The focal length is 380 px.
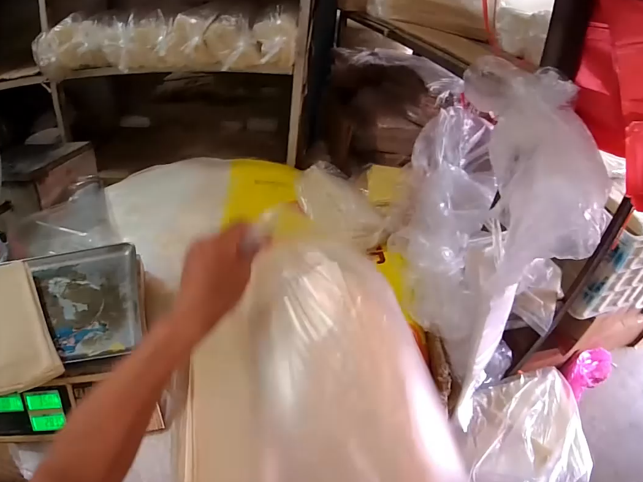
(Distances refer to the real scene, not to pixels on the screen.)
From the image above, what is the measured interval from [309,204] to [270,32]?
1.403ft

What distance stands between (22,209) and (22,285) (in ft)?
1.57

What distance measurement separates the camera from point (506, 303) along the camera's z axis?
0.55 meters

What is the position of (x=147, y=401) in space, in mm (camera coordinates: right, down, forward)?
(-144, 133, 270)

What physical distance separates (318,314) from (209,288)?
9.4 cm

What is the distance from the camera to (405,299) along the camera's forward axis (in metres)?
0.68

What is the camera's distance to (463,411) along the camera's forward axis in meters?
0.66

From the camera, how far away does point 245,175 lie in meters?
0.97

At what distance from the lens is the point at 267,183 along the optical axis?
95.9cm

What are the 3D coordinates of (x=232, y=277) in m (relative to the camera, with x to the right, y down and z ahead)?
(-0.078, 0.032, 0.326)

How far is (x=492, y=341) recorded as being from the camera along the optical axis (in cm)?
58.6

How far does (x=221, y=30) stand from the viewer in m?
0.77

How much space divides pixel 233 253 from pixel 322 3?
133.6 centimetres

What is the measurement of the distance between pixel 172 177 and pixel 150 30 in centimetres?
39.0

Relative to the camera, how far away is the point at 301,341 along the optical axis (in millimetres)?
293

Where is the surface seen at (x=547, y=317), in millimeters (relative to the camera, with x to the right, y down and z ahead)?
(522, 171, 743)

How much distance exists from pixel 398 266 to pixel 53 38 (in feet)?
3.33

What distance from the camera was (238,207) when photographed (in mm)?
878
